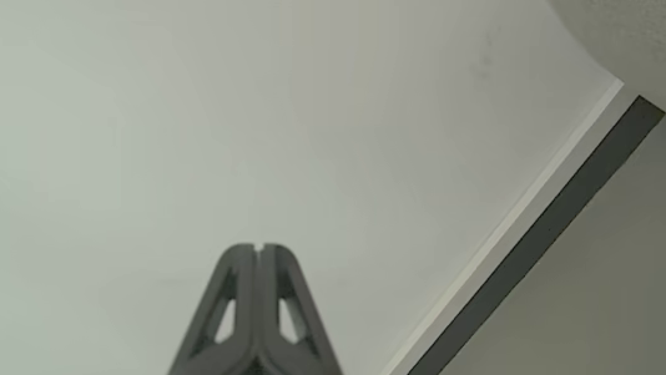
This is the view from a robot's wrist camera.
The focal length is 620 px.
Q1. Determine the distance from point (50, 106) to point (353, 131). (Unit: m) Roughly is fine. Format: JSON
A1. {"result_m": 0.29}

Q2. Compute the depth of point (632, 248) in camera coordinates. (Unit: m) Roughly is fine. Format: JSON
A2. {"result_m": 0.64}

Q3. Please tell me the depth of point (518, 16) as seen from the camera. (Unit: m) Roughly is fine. Format: JSON
A3. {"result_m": 0.59}

